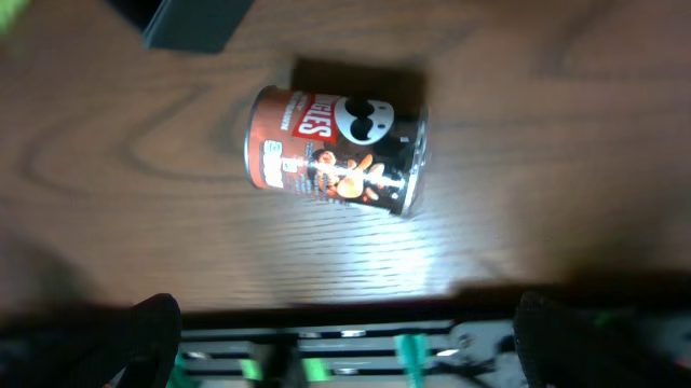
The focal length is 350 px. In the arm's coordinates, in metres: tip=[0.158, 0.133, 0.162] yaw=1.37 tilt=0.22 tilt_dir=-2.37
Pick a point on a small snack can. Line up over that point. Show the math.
Small snack can: pixel (335, 147)
Where the gripper would land: (379, 196)
Offset right in the image ≈ -0.026 m
Offset up in the image ≈ 0.028 m
Image right, in the arm's axes = (cos(yaw), sin(yaw)) = (cos(1.37), sin(1.37)) = (0.199, 0.980)
Image up, in the arm's axes = (-sin(yaw), cos(yaw)) = (-0.980, 0.199)
Move = offset right · image right + offset up · image up = -0.026 · (0.199, 0.980) + 0.028 · (-0.980, 0.199) = (-0.033, -0.020) m
Goal = tip + move = (0.158, 0.133) + (-0.033, -0.020) = (0.125, 0.113) m
Distance to move = √((-0.033)² + (-0.020)²) = 0.039 m
Lined up to begin with (within 0.02 m)? 0.039 ≥ 0.02, so no
